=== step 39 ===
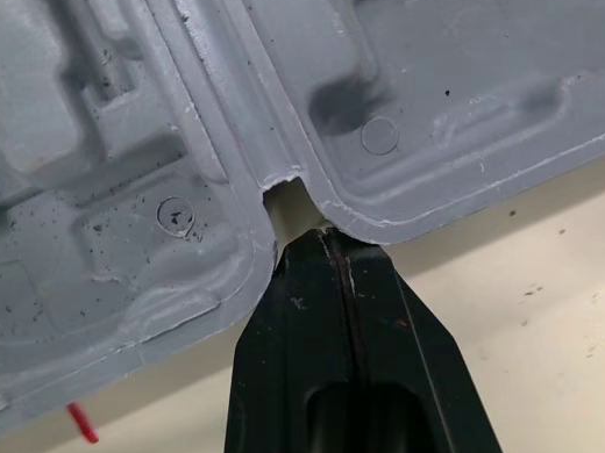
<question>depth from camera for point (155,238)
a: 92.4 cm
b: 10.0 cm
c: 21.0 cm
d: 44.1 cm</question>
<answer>b</answer>
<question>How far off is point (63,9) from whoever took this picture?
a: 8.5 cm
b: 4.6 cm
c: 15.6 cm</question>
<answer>a</answer>
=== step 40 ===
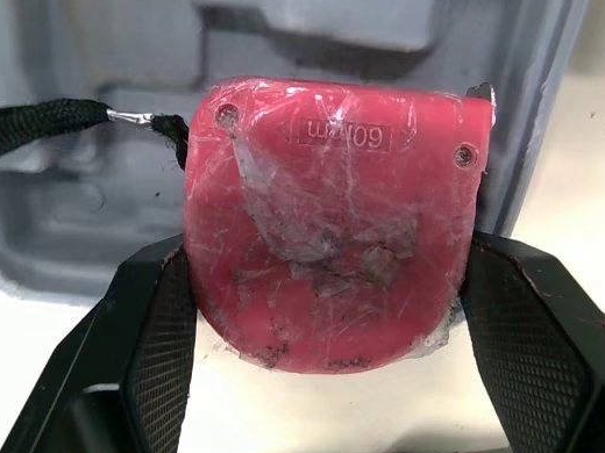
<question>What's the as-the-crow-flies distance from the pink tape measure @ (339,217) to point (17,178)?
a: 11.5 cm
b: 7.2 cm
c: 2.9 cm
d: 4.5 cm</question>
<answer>b</answer>
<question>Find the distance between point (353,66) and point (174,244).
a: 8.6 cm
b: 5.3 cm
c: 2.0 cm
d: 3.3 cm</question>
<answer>b</answer>
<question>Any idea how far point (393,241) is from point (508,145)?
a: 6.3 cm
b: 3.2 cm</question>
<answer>b</answer>
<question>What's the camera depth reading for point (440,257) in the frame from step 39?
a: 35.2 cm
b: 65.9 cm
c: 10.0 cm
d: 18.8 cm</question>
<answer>c</answer>
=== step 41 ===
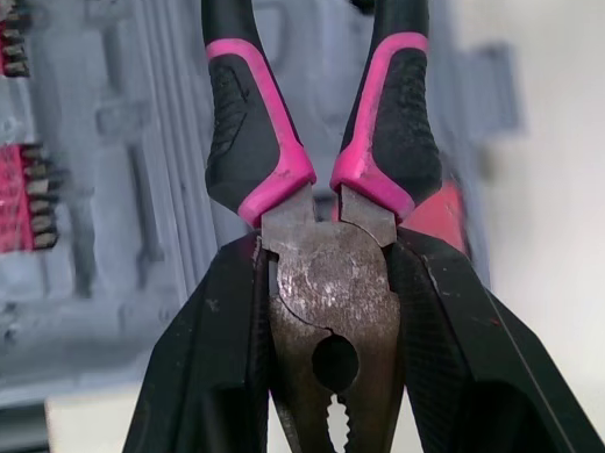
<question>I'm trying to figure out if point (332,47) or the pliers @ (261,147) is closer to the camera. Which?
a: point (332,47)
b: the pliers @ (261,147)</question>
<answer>b</answer>
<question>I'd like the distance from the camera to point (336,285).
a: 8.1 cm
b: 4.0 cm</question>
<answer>a</answer>
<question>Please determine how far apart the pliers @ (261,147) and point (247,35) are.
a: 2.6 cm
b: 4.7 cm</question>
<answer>a</answer>
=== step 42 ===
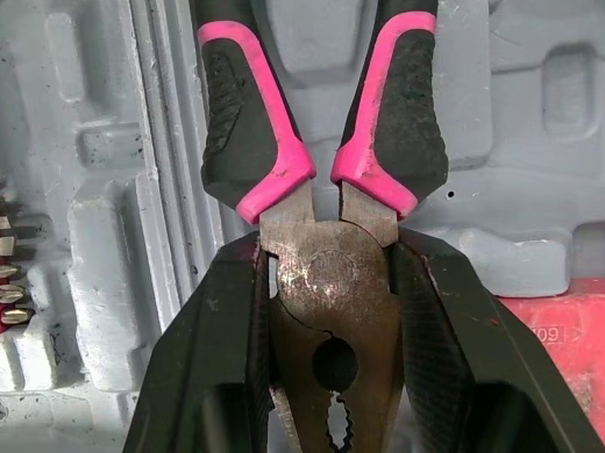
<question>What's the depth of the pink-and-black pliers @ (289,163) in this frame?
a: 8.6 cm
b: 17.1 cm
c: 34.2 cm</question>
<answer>a</answer>
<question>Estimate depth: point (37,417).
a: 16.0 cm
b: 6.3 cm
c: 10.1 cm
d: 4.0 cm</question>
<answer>a</answer>
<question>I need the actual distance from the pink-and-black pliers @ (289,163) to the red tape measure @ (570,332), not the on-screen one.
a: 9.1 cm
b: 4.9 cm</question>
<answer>a</answer>
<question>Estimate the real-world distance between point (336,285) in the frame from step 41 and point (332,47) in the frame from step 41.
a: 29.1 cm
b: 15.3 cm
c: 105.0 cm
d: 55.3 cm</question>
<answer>b</answer>
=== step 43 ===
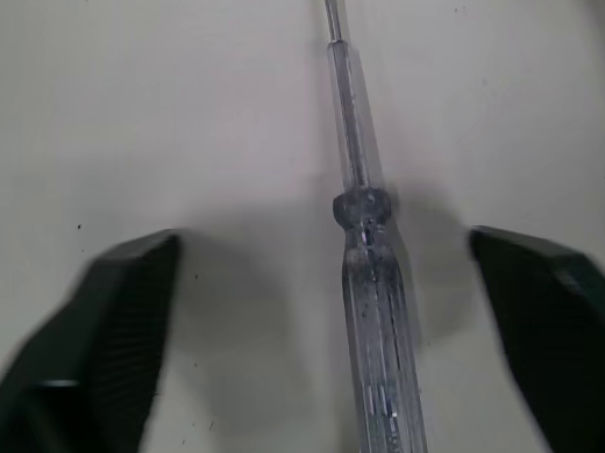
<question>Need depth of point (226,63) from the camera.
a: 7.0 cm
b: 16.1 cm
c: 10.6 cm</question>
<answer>c</answer>
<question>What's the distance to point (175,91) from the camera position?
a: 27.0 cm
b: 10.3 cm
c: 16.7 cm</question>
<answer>b</answer>
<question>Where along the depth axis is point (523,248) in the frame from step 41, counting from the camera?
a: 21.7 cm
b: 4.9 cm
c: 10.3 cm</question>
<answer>a</answer>
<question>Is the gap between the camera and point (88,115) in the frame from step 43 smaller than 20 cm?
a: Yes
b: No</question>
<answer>a</answer>
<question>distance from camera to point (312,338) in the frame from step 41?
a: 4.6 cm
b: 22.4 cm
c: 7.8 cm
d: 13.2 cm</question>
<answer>c</answer>
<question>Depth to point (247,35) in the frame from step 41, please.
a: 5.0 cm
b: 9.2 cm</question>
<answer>b</answer>
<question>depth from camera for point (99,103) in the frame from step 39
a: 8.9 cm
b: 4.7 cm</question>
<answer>a</answer>
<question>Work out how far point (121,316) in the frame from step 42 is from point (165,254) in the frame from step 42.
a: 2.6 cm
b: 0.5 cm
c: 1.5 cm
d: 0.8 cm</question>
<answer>a</answer>
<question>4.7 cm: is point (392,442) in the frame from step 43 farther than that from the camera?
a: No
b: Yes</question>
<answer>b</answer>
